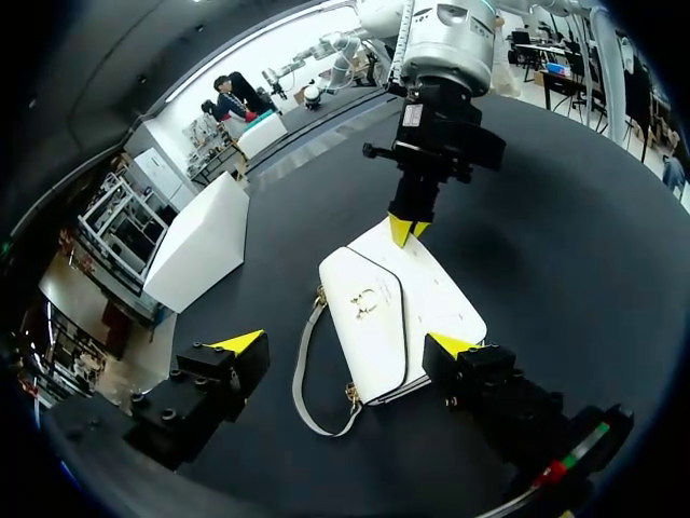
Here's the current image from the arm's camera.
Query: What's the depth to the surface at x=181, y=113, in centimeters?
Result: 356 cm
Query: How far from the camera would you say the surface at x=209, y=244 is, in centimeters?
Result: 46 cm
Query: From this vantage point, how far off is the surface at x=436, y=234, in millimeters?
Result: 326 mm
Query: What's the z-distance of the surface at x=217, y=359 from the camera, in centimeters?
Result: 7 cm
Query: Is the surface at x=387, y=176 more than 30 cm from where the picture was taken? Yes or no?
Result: yes
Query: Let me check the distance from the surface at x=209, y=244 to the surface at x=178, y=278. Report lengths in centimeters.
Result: 15 cm
